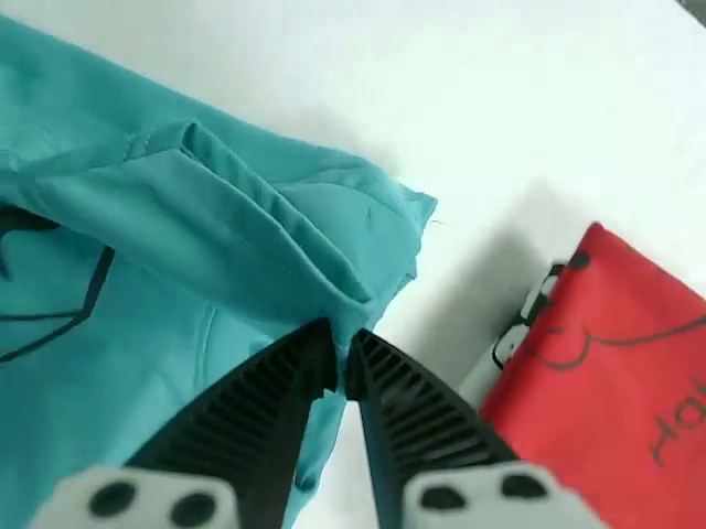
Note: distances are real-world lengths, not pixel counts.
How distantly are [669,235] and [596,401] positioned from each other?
0.12 m

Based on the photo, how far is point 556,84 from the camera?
0.24 meters

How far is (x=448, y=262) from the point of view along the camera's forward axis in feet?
0.77

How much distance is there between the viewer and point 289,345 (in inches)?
4.76

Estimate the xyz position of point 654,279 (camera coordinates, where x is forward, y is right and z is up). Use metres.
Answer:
(0.198, 0.115, -0.006)

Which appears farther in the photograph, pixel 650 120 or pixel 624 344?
pixel 650 120

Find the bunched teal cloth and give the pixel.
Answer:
(200, 220)

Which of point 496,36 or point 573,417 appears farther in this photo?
point 496,36

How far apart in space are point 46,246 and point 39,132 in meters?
0.04

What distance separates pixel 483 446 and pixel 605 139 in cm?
21.2

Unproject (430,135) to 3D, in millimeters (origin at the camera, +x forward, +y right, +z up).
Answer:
(232, 31, 61)

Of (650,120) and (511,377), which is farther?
(650,120)

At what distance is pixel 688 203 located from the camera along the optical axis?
0.26 meters

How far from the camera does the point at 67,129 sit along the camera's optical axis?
0.19m

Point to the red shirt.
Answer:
(601,353)

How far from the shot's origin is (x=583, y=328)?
0.19m

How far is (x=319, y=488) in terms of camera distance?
22.7cm

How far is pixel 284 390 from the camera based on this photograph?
0.344ft

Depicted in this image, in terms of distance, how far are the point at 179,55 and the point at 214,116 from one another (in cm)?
3.3
